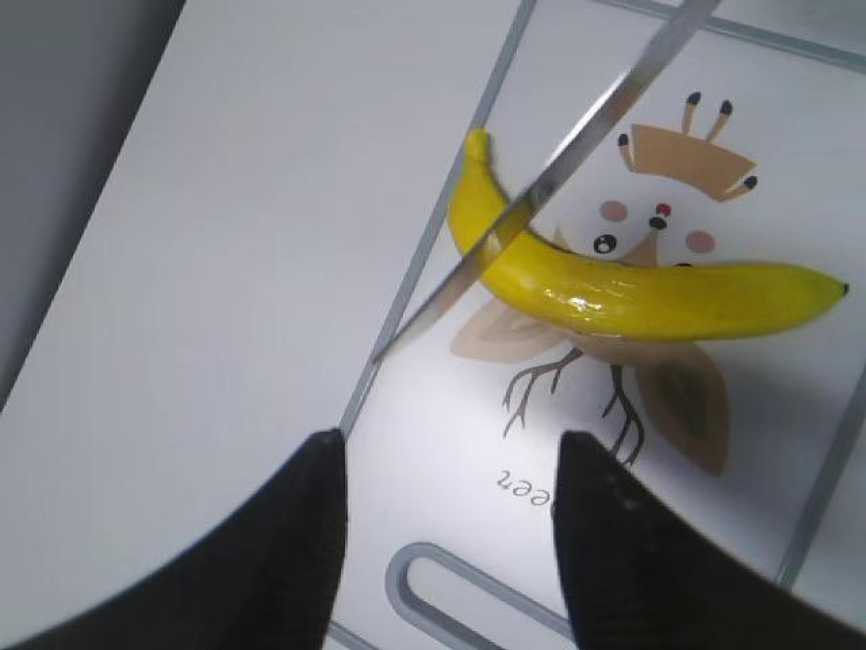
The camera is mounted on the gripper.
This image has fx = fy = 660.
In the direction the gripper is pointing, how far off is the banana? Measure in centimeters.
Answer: ~18 cm.
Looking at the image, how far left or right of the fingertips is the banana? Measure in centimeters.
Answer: Right 6 cm.
